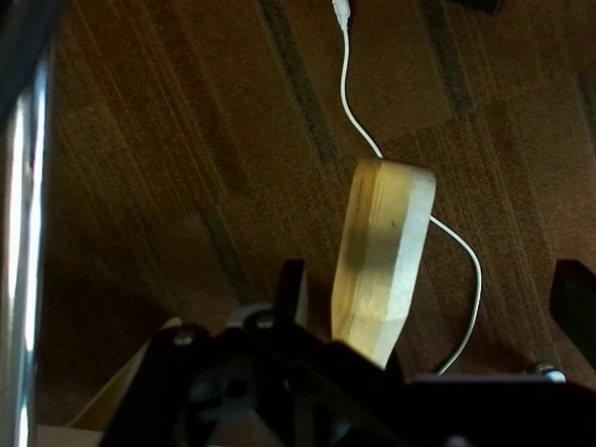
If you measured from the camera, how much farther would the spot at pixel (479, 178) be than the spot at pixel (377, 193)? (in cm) 85.6 centimeters
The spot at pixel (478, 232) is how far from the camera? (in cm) 106.5 centimeters
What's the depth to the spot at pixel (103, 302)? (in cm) 112.6 centimeters
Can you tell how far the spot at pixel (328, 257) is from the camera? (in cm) 108.9 centimeters
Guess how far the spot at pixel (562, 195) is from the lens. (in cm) 103.7 centimeters
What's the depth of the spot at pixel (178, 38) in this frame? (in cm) 100.1 centimeters
